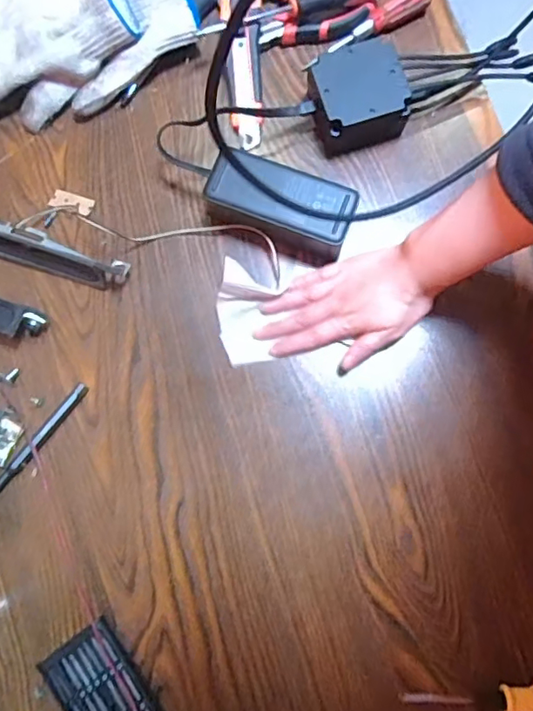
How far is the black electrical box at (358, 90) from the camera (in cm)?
51.0
